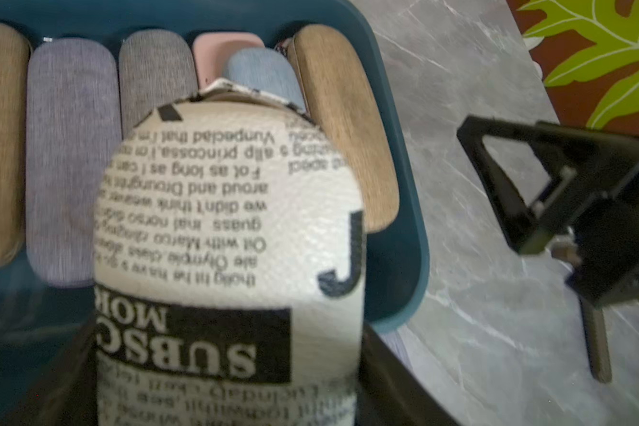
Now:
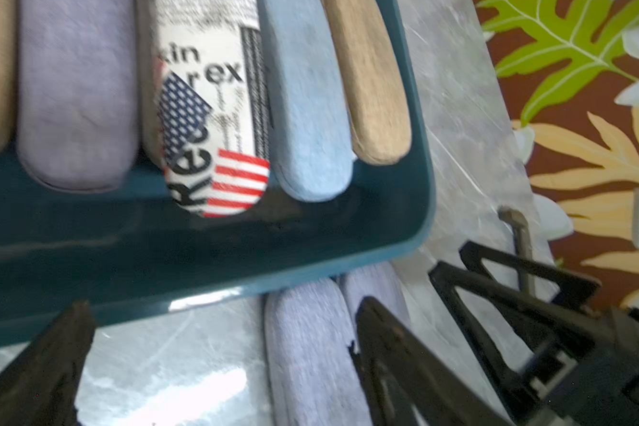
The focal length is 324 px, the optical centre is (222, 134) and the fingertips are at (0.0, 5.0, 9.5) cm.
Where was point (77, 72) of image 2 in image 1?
[68, 188]
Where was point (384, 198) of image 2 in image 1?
[388, 264]
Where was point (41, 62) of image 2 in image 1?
[40, 185]
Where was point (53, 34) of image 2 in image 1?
[48, 159]
